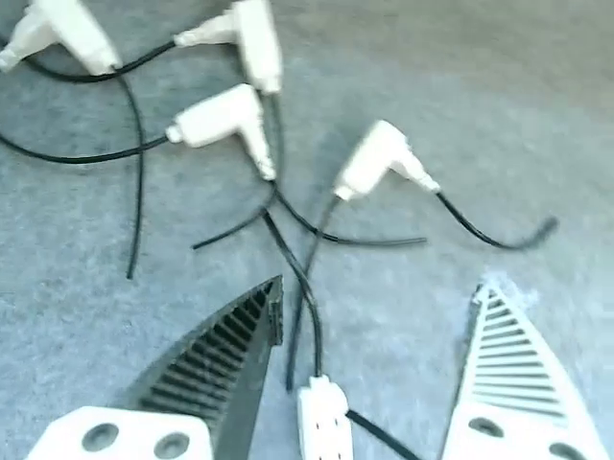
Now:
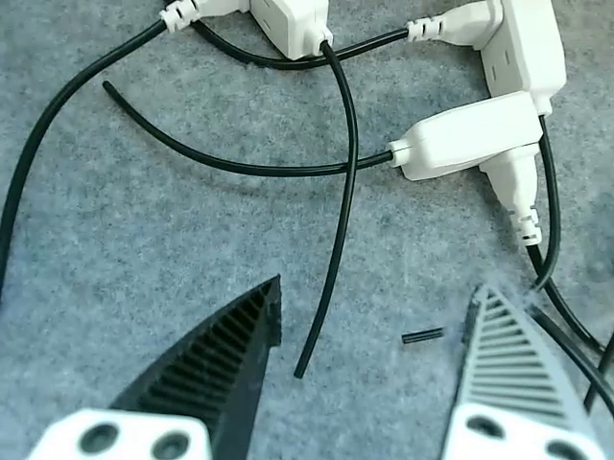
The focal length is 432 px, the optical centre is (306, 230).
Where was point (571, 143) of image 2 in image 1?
[305, 104]
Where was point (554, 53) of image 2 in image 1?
[266, 51]
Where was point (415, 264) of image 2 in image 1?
[199, 201]
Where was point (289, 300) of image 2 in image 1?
[121, 237]
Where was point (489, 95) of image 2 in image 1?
[246, 77]
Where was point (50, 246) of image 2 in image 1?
out of view
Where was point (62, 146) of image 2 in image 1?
out of view
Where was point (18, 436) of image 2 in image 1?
out of view
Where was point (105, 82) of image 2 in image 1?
out of view
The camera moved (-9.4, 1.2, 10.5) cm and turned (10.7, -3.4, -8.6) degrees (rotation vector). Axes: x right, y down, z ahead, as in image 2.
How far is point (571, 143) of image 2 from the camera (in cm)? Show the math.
In image 1: (305, 104)
Lens distortion: small
With the camera's turn undone = (305, 104) rotated by (-10.7, 3.4, 8.6) degrees = (343, 191)
Parallax in x = 343 - 571 = -228 px
Pixels from centre = 343 - 306 = 37 px
Depth = (focal length × move right - pixels from centre × move ahead) / parallax = (432 × (-9.4) - 37 × 10.5) / (-228) = (-4060.8 - 388.5) / (-228) = -4449.3 / (-228) = 19.5 cm
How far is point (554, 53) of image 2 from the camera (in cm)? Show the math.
In image 1: (266, 51)
Lens distortion: small
With the camera's turn undone = (266, 51) rotated by (-10.7, 3.4, 8.6) degrees = (313, 138)
Parallax in x = 313 - 554 = -241 px
Pixels from centre = 313 - 306 = 7 px
Depth = (focal length × move right - pixels from centre × move ahead) / parallax = (432 × (-9.4) - 7 × 10.5) / (-241) = (-4060.8 - 73.5) / (-241) = -4134.3 / (-241) = 17.2 cm
